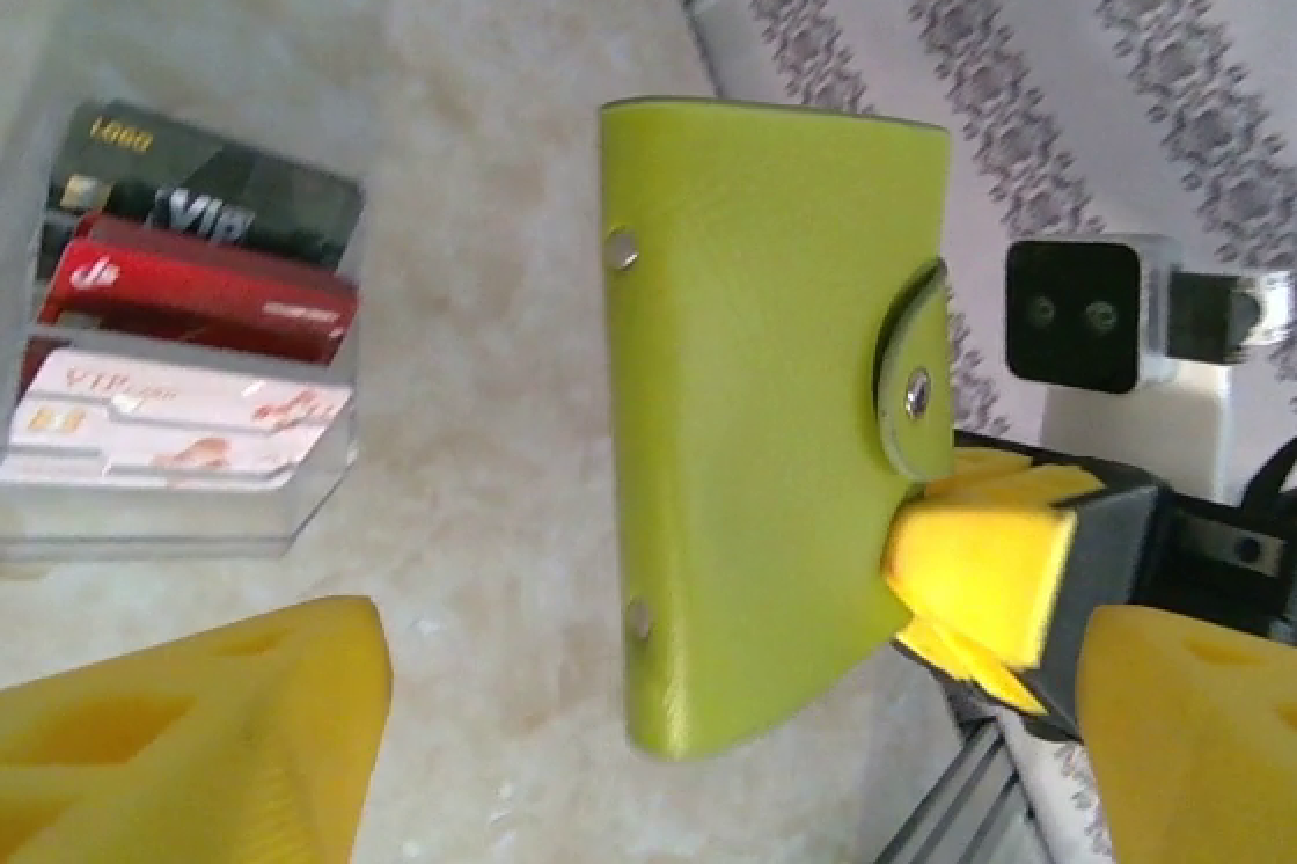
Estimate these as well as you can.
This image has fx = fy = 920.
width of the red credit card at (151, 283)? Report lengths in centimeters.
roughly 3.2 cm
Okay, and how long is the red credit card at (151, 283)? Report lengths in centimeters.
roughly 8.8 cm
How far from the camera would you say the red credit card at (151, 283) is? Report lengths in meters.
roughly 0.271 m
